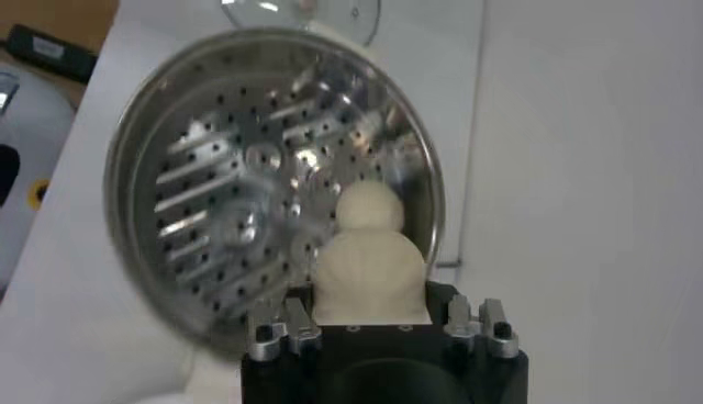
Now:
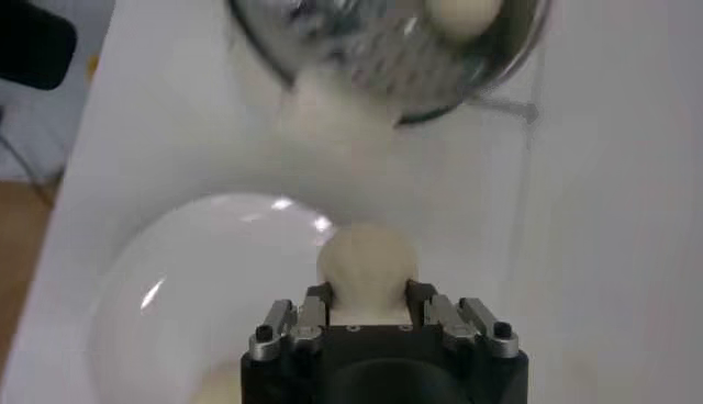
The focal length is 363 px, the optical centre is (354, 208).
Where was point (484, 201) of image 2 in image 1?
hidden
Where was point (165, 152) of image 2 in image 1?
[83, 351]
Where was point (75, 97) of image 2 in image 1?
[13, 221]
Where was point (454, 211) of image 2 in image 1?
hidden
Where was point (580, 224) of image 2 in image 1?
hidden
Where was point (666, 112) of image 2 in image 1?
[560, 296]
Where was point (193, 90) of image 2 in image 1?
[117, 284]
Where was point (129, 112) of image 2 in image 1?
[45, 315]
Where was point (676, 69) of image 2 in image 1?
[565, 257]
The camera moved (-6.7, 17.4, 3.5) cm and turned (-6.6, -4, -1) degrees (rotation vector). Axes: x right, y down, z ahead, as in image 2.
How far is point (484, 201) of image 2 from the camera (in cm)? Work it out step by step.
Match in image 1: hidden, so can't triangulate
Estimated depth ≈ 54.9 cm
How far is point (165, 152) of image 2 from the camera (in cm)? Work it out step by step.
Match in image 1: (83, 351)
Lens distortion: small
With the camera's turn undone = (83, 351) rotated by (6.6, 4, 1) degrees = (127, 295)
Parallax in y = 295 - 152 = 143 px
Pixels from centre = 295 - 208 = 87 px
Depth = (focal length * move down - pixels from centre * move ahead) / parallax = (363 * 17.4 - 87 * 3.5) / 143 = (6316.2 - 304.5) / 143 = 6011.7 / 143 = 42.0 cm
